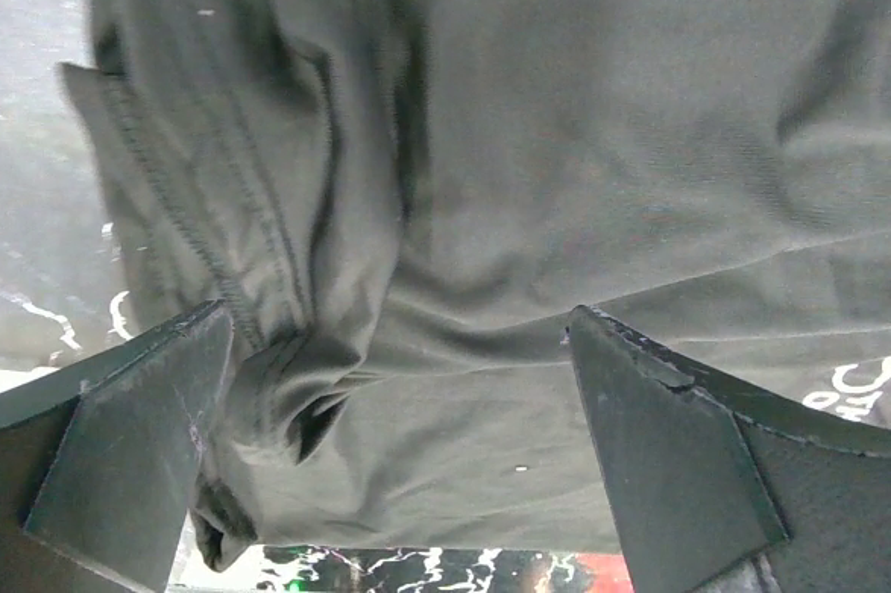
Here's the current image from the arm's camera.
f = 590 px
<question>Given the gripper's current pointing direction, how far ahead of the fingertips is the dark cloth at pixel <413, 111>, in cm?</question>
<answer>4.4</answer>
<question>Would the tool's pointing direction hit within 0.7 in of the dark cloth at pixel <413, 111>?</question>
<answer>no</answer>
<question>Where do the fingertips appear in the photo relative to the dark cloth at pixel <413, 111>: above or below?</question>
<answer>below</answer>
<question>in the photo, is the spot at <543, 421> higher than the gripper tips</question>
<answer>no</answer>
